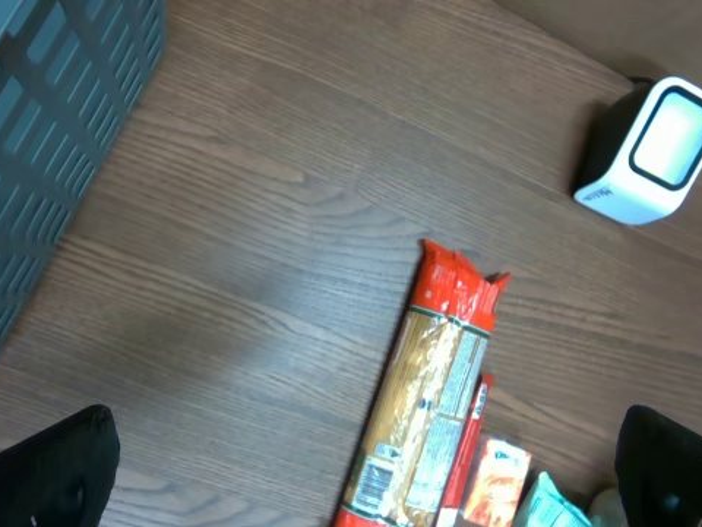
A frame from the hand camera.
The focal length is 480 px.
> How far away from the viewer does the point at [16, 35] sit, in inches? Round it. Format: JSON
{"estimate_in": 7}
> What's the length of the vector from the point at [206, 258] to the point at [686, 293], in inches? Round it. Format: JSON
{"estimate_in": 21}
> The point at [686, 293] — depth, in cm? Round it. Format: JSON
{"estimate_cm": 53}
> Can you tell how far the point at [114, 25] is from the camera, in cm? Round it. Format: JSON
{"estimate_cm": 26}
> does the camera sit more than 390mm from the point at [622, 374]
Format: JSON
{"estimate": true}
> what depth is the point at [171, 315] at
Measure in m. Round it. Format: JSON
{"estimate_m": 0.40}
